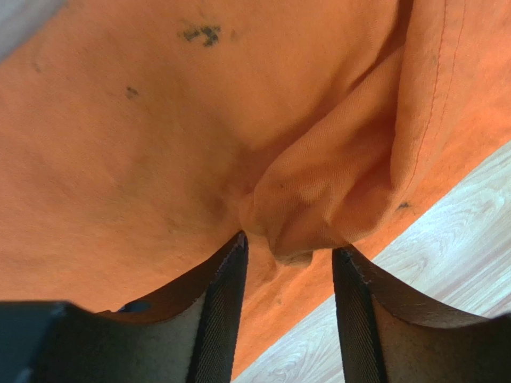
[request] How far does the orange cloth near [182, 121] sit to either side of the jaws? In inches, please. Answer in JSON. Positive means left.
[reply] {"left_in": 1.3}
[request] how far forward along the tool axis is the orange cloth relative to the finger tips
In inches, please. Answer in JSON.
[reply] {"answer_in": 0.3}
